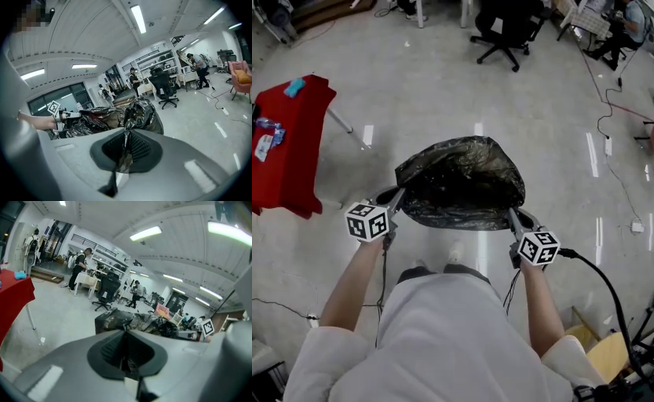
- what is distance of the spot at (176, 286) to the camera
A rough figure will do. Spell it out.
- four hundred eighty centimetres
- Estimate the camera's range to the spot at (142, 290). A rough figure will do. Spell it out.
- two hundred ninety-three centimetres
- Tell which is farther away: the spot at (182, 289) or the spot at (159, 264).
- the spot at (182, 289)
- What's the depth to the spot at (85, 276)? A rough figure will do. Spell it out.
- one hundred seventy centimetres
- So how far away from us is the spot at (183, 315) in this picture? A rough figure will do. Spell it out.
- three hundred forty-seven centimetres
